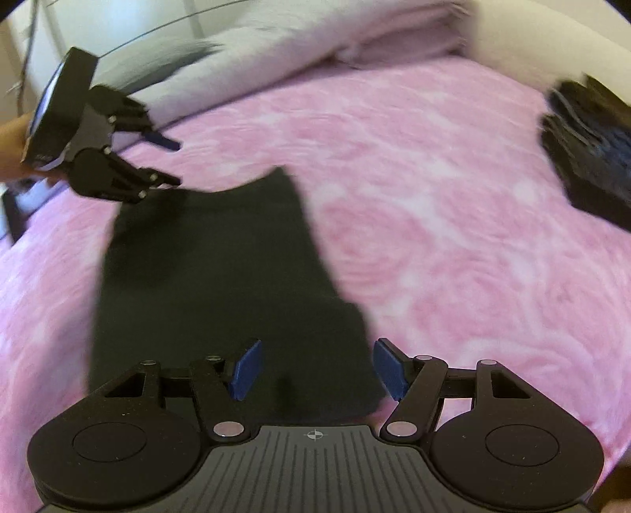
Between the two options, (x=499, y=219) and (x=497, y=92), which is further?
(x=497, y=92)

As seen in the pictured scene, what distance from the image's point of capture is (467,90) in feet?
1.613

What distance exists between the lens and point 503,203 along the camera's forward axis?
0.992 feet

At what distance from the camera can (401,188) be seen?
0.338m

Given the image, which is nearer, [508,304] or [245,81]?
[508,304]

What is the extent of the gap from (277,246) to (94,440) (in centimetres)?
27.0

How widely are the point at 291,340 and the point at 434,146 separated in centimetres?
35.4

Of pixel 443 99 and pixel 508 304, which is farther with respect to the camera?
pixel 443 99

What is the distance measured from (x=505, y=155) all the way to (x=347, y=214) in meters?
0.295

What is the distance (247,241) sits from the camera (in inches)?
12.34

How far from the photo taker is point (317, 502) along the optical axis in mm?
37

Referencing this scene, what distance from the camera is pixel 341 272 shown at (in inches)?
10.99

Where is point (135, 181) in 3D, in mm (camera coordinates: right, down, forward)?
(-185, -98, 265)

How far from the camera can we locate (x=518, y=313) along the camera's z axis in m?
0.223

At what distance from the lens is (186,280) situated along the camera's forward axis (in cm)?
29.3

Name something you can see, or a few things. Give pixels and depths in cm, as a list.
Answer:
- pink blanket [454,237]: 28.5 cm
- dark garment [221,284]: 28.3 cm

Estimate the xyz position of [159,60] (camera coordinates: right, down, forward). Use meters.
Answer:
(-0.374, -0.538, 0.523)

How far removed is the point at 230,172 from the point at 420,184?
27.0cm
